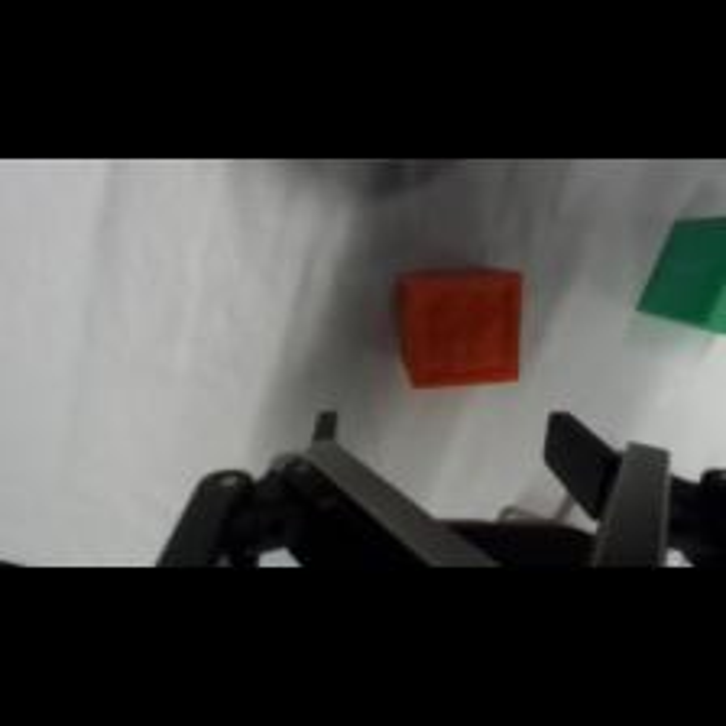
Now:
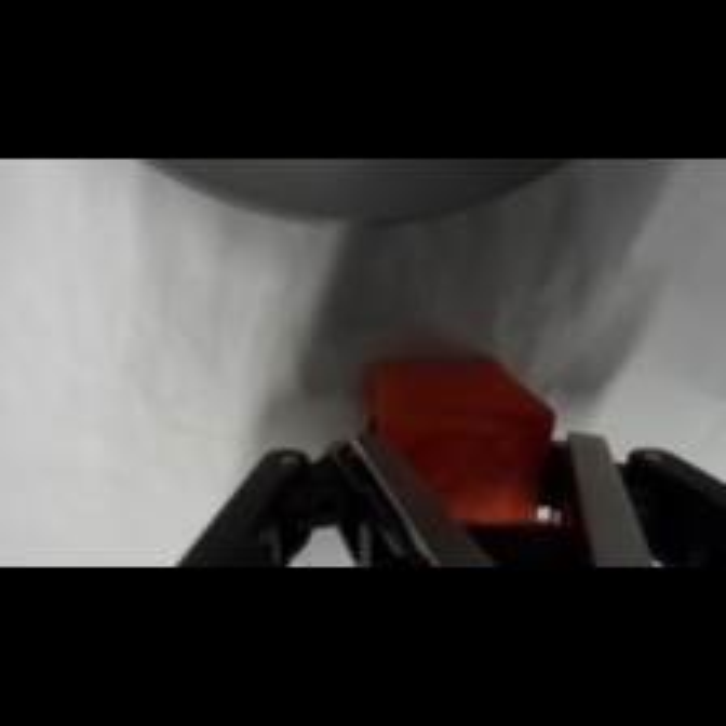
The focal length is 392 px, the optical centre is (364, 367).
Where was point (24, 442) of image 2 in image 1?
[135, 351]
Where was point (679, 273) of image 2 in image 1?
[589, 216]
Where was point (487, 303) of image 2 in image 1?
[462, 239]
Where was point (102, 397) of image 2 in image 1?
[194, 314]
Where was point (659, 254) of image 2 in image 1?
[574, 203]
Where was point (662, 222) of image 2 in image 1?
[574, 181]
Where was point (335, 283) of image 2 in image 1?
[359, 227]
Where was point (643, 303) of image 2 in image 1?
[567, 237]
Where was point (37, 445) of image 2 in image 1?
[144, 353]
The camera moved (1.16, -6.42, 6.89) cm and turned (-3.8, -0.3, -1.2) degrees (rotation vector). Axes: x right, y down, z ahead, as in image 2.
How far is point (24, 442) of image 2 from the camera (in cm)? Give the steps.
Same point in image 1: (135, 351)
Lens distortion: small
With the camera's turn undone = (135, 351) rotated by (3.8, 0.3, 1.2) degrees = (137, 320)
Shift in y = 320 - 442 = -122 px
Pixels from centre = 320 - 367 = -47 px
Depth = (focal length · move down - pixels from centre · move ahead) / shift = (392 · (-6.42) - (-47) · 6.89) / (-122) = (-2516.64 - (-323.83)) / (-122) = -2192.81 / (-122) = 18.0 cm
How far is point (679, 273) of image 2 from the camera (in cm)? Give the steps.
Same point in image 1: (589, 216)
Lens distortion: small
With the camera's turn undone = (589, 216) rotated by (3.8, 0.3, 1.2) degrees = (602, 190)
Shift in y = 190 - 273 = -83 px
Pixels from centre = 190 - 367 = -177 px
Depth = (focal length · move down - pixels from centre · move ahead) / shift = (392 · (-6.42) - (-177) · 6.89) / (-83) = (-2516.64 - (-1219.53)) / (-83) = -1297.11 / (-83) = 15.6 cm
